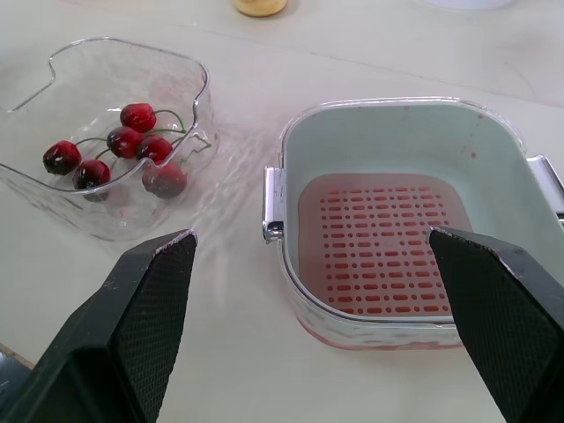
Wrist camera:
Suppose a sheet of paper hides the photo's left half. Would most of the colander be hidden? No.
Between the colander and the cherry at x=62, y=158, which has the larger pixel column number, counting from the image's left edge: the cherry at x=62, y=158 or the colander? The colander.
